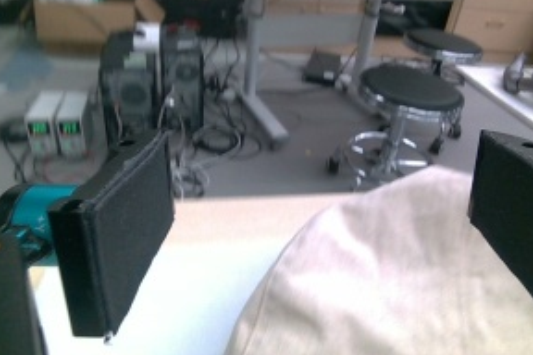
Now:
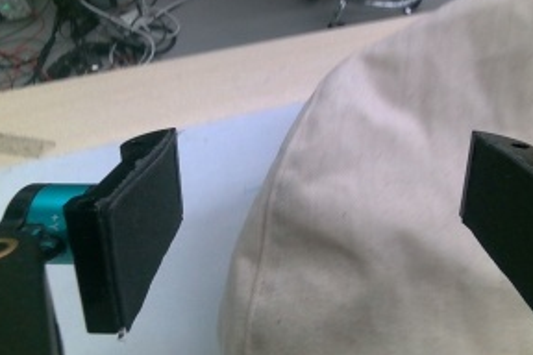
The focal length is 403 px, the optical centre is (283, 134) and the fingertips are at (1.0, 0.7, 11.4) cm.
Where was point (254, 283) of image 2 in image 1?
[248, 339]
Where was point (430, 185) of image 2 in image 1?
[376, 293]
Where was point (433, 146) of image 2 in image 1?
[382, 269]
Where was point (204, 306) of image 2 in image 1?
out of view
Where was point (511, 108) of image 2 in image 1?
[436, 251]
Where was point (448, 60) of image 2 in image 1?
[395, 214]
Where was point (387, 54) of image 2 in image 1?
[356, 206]
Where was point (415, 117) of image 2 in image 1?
[371, 248]
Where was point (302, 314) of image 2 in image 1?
out of view
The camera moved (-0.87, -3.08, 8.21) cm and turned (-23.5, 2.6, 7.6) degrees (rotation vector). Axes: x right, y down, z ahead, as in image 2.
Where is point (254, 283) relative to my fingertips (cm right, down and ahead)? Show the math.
Same point in image 1: (248, 339)
Lens distortion: small
With the camera's turn undone = (248, 339) rotated by (23.5, -2.6, -7.6) degrees = (248, 163)
Parallax in y = 163 - 283 = -120 px
Pixels from centre = 163 - 134 = 29 px
Depth = (focal length * move down - pixels from centre * move ahead) / parallax = (403 * (-3.08) - 29 * 8.21) / (-120) = (-1241.24 - 238.09) / (-120) = -1479.33 / (-120) = 12.3 cm
Right of the camera = (x - centre x) * depth / focal length = (254 - 283) * 12.3 / 403 = -0.9 cm
Down from the camera = (y - centre y) * depth / focal length = (283 - 134) * 12.3 / 403 = 4.5 cm
Offset = (right, down, depth) - fingertips = (-0.9, 4.5, 12.3) - (1.0, 0.7, 11.4) = (-1.9, 3.8, 0.9) cm
Is that point where the fingertips would close? no
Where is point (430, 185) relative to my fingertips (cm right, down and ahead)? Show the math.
Same point in image 1: (376, 293)
Lens distortion: small
With the camera's turn undone = (376, 293) rotated by (23.5, -2.6, -7.6) degrees = (360, 109)
Parallax in y = 109 - 185 = -76 px
Pixels from centre = 109 - 134 = -25 px
Depth = (focal length * move down - pixels from centre * move ahead) / parallax = (403 * (-3.08) - (-25) * 8.21) / (-76) = (-1241.24 - (-205.25)) / (-76) = -1035.99 / (-76) = 13.6 cm
Right of the camera = (x - centre x) * depth / focal length = (430 - 283) * 13.6 / 403 = 5.0 cm
Down from the camera = (y - centre y) * depth / focal length = (185 - 134) * 13.6 / 403 = 1.7 cm
Offset = (right, down, depth) - fingertips = (5.0, 1.7, 13.6) - (1.0, 0.7, 11.4) = (4.0, 1.0, 2.2) cm
Is that point where the fingertips would close? no
